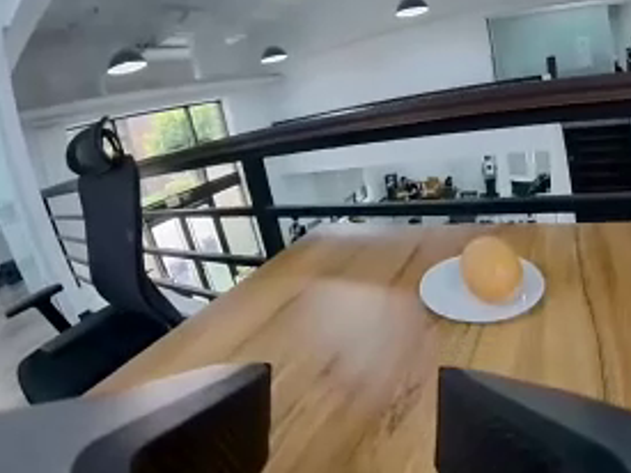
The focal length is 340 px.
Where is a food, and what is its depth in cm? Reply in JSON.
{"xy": [492, 272], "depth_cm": 38.0}
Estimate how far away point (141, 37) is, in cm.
488.4
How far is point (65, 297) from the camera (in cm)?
202.9
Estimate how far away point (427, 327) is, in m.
0.38
